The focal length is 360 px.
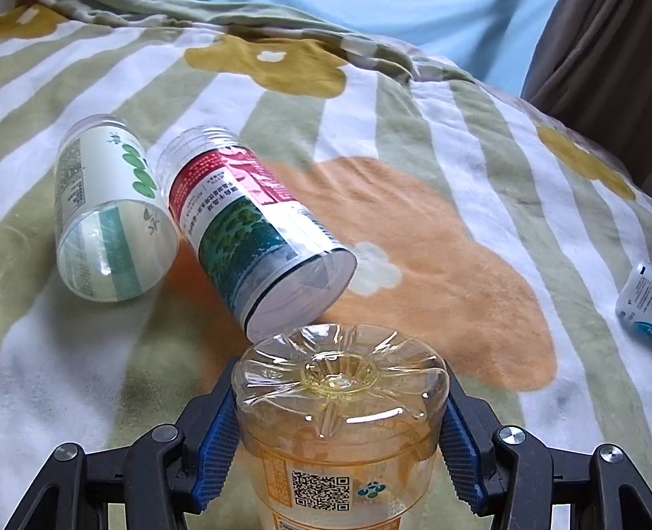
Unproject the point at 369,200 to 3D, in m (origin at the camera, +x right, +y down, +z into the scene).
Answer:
(0.034, -0.052, 0.284)

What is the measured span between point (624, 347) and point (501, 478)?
0.285m

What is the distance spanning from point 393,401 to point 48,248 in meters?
0.207

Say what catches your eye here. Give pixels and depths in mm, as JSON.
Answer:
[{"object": "flowered blanket", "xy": [456, 279], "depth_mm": 234}, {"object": "orange label", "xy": [340, 476], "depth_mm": 74}]

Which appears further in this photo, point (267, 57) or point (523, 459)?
point (267, 57)

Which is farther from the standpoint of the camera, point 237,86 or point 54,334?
point 237,86

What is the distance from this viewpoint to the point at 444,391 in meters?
0.088

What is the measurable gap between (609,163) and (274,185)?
102.5cm

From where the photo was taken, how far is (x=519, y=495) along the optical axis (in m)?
0.051

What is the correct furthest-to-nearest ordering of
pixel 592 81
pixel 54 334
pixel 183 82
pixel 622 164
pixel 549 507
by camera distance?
pixel 622 164 → pixel 592 81 → pixel 183 82 → pixel 54 334 → pixel 549 507

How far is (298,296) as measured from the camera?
15.7cm

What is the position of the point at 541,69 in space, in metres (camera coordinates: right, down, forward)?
(0.639, -0.599, 0.822)

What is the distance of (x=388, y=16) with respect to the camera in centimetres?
86.8

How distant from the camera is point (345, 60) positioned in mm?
511

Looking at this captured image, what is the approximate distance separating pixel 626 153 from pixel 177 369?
1.398 metres

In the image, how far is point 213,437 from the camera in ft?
0.245

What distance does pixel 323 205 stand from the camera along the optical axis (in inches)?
10.40

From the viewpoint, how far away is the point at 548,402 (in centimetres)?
17.5
